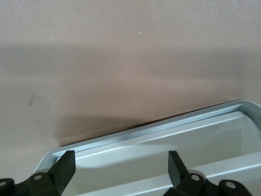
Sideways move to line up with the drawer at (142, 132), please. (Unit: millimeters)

Right by 25 millimeters.

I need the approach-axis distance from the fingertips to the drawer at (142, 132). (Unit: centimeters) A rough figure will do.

5 centimeters.

